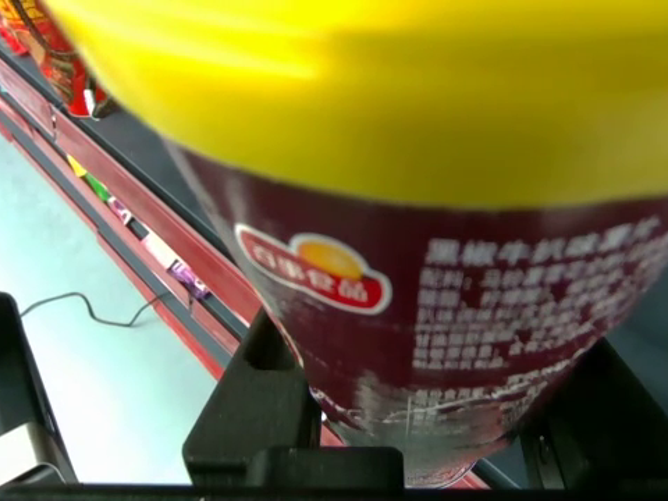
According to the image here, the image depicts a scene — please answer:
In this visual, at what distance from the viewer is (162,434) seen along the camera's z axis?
4.128 ft

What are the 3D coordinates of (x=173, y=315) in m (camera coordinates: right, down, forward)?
(-0.459, 0.186, 1.361)

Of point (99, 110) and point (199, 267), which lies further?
point (99, 110)

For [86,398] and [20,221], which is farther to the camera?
[20,221]

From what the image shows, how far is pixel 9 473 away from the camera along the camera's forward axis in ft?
1.35

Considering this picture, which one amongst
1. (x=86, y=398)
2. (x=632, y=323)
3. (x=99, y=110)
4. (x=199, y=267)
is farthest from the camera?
(x=86, y=398)

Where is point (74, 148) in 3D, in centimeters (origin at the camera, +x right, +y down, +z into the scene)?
(-29.6, -11.8, 55.0)

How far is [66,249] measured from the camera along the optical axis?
1716mm

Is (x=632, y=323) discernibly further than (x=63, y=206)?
No

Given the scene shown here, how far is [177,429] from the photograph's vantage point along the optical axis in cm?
125.7

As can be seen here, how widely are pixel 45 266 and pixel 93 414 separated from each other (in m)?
0.64

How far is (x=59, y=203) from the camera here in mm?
1862

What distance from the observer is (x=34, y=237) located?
5.859 feet

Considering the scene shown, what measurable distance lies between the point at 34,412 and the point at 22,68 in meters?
0.46

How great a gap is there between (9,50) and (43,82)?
0.13 meters

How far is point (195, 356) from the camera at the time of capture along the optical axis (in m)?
1.36

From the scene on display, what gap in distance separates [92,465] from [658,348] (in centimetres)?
138.5

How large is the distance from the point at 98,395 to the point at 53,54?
1147 millimetres

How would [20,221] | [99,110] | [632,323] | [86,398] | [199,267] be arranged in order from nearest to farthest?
[632,323]
[199,267]
[99,110]
[86,398]
[20,221]

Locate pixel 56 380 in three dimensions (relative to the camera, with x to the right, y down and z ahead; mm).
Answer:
(-817, 386, 1424)

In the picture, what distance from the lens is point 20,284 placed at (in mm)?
1664

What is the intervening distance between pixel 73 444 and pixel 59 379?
0.726 ft

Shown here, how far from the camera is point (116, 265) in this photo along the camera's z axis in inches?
63.48
